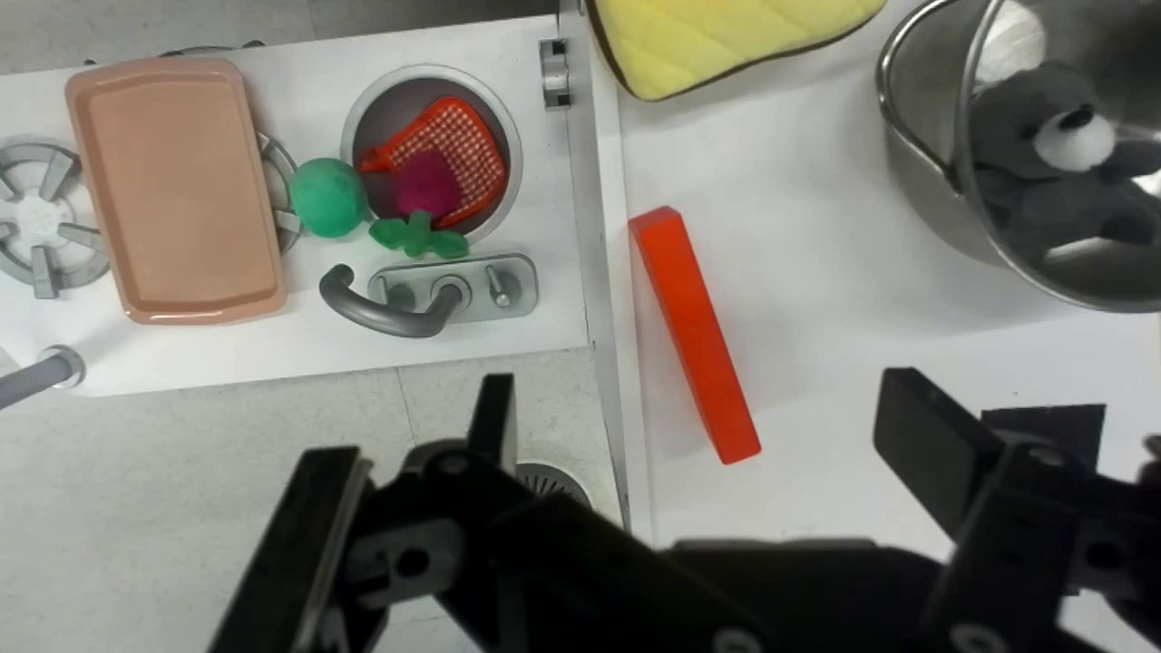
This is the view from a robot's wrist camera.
**need width of the green ball
Use cm. Leave out the unit.**
6.0

**Give me the direct distance from the red checked cloth seen at (449, 130) to the green ball seen at (328, 193). Use cm. Leave out the unit.**
13.4

